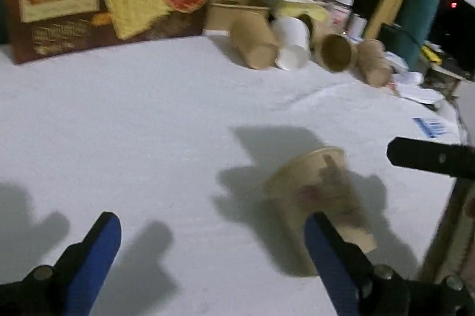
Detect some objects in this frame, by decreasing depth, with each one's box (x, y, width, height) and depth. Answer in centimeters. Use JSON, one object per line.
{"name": "white paper cup", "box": [347, 14, 20, 24], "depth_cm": 56.6}
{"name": "brown paper cup", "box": [314, 34, 43, 38], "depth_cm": 46.6}
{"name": "beige paper cup", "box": [358, 39, 34, 49], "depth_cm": 44.5}
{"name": "white paper cup", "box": [271, 17, 39, 53], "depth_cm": 41.7}
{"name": "brown paper cup", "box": [230, 12, 49, 58], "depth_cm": 40.0}
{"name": "beige paper cup", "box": [264, 147, 112, 129], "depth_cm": 18.7}

